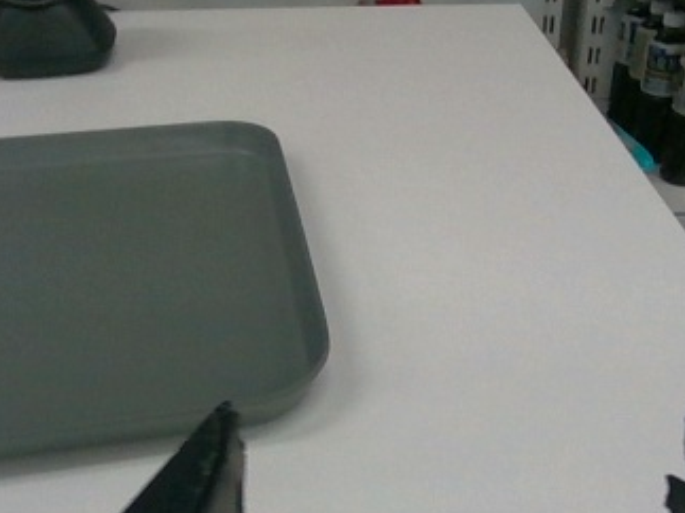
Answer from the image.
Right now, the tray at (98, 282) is 32.3 cm from the gripper tips.
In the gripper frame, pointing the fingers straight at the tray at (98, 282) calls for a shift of 14.2 cm to the left and 14.7 cm down.
